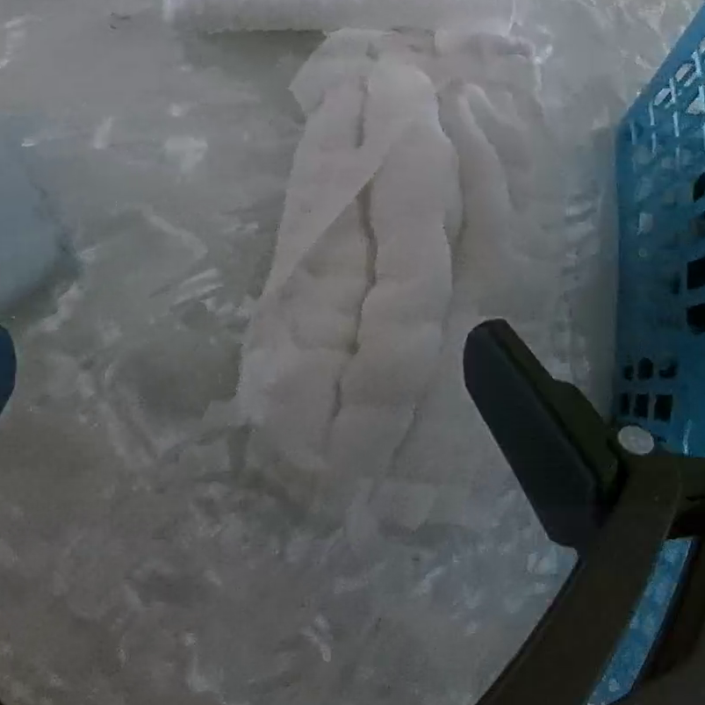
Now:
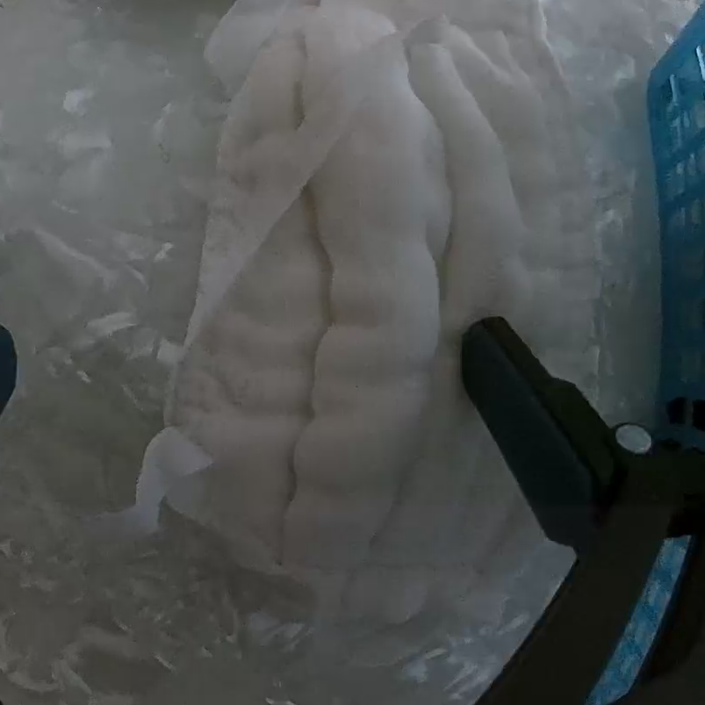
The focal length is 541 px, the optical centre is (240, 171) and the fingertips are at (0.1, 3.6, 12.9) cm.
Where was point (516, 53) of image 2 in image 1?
[516, 105]
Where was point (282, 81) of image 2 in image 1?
[347, 112]
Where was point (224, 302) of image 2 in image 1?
[297, 263]
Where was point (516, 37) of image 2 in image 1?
[517, 93]
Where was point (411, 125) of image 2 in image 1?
[435, 146]
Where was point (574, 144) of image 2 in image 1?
[555, 171]
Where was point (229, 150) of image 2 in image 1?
[304, 158]
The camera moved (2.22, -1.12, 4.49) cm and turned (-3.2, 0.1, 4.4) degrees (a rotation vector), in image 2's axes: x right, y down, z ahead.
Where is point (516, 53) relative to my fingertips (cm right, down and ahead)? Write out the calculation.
In image 1: (516, 105)
Lens distortion: too large to triangulate
Depth ≈ 12.0 cm
Right of the camera ≈ 6.9 cm
Down from the camera ≈ -2.9 cm
Offset = (right, down, depth) - fingertips = (6.9, -2.9, 12.0) - (0.1, 3.6, 12.9) = (6.8, -6.5, -0.9) cm
Between the fingers? no
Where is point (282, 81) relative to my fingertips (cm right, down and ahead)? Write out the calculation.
In image 1: (347, 112)
Lens distortion: small
Without the rotation = (347, 112) rotated by (3.2, -0.1, -4.4) degrees = (341, 73)
Shift in x = 341 - 282 = 59 px
Pixels from centre = 341 - 240 = 101 px
Depth = (focal length × move right - pixels from centre × move ahead) / shift = (541 × 2.22 - 101 × 4.49) / 59 = (1201.02 - 453.49) / 59 = 747.53 / 59 = 12.7 cm
Right of the camera = (x - centre x) × depth / focal length = (282 - 240) × 12.7 / 541 = 1.0 cm
Down from the camera = (y - centre y) × depth / focal length = (81 - 171) × 12.7 / 541 = -2.1 cm
Offset = (right, down, depth) - fingertips = (1.0, -2.1, 12.7) - (0.1, 3.6, 12.9) = (0.9, -5.7, -0.2) cm
Between the fingers? no
